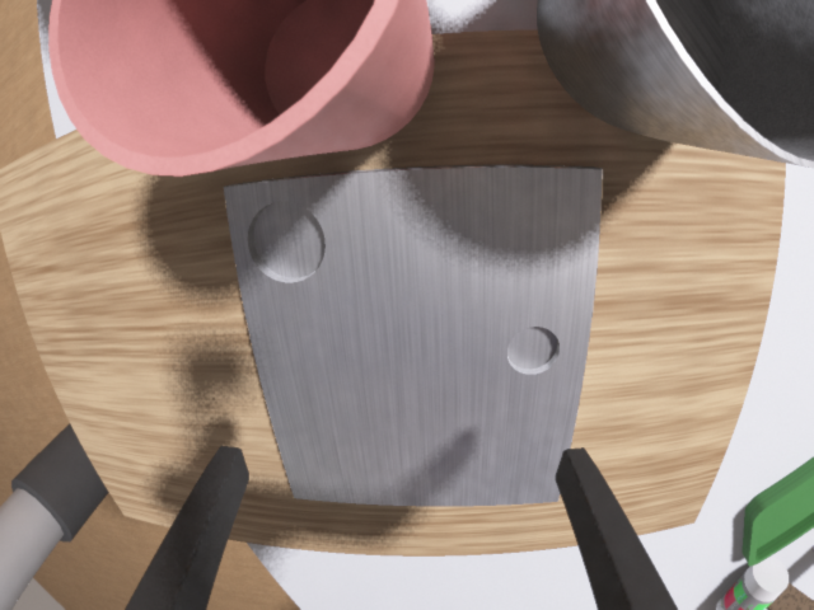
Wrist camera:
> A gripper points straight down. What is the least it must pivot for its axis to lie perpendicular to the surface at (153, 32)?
Roughly 90 deg.
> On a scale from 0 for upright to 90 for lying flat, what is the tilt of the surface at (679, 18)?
Roughly 90 deg.
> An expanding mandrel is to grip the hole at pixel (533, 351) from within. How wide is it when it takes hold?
Roughly 0.023 m.
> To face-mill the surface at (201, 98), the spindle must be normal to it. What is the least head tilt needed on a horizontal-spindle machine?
Roughly 0 deg.
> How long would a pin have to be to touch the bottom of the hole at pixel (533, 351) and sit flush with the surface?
Roughly 0.005 m.
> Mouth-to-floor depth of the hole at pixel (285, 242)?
Roughly 0.006 m.
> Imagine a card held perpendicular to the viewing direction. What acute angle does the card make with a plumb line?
Roughly 67 deg.
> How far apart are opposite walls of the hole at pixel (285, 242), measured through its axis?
Roughly 0.034 m.
